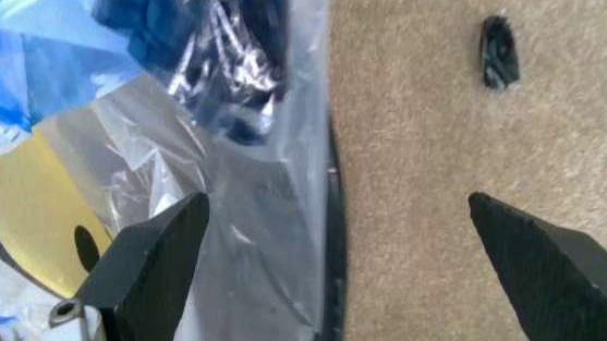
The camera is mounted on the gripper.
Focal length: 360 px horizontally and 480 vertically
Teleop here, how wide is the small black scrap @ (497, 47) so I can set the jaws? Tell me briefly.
Around 3.2 centimetres across.

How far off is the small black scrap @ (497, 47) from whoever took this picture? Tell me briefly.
33.6 centimetres.

